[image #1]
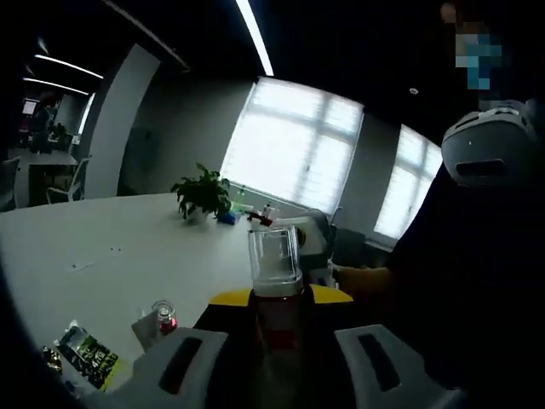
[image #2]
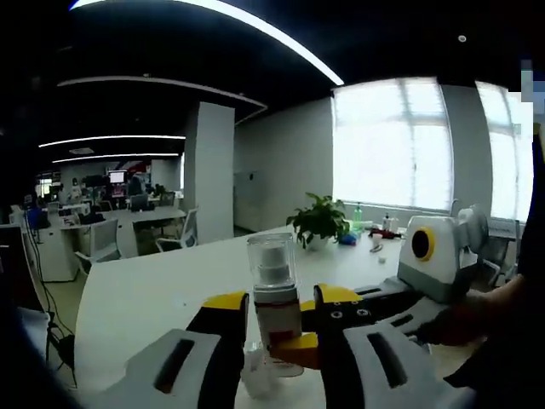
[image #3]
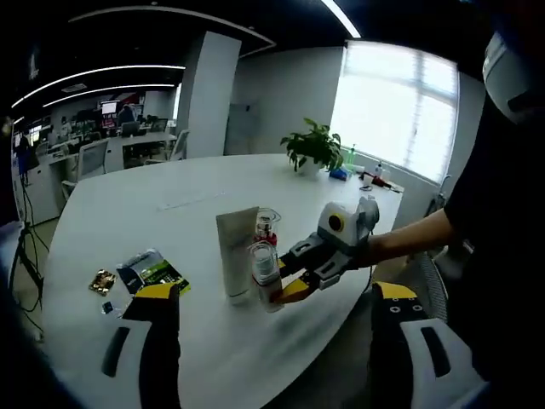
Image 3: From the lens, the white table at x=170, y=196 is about 59 cm away.
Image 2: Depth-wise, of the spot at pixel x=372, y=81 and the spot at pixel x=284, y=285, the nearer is the spot at pixel x=284, y=285.
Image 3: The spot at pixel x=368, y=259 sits 28 cm from the camera.
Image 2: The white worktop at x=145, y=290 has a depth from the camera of 55 cm.
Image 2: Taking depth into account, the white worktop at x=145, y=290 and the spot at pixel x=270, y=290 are 78 cm apart.
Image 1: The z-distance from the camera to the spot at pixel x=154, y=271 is 49 cm.
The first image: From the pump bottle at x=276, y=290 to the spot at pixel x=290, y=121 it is 269 cm.
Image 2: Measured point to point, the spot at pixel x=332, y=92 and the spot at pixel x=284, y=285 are 312 cm apart.
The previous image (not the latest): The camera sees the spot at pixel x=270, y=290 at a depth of 10 cm.
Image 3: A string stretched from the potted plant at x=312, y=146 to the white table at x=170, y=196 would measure 80 cm.
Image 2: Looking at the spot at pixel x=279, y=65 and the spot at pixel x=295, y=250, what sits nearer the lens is the spot at pixel x=295, y=250.
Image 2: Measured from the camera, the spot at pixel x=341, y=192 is 257 cm away.
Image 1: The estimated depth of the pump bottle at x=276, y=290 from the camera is 10 cm.
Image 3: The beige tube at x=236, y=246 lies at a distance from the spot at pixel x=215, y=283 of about 15 cm.
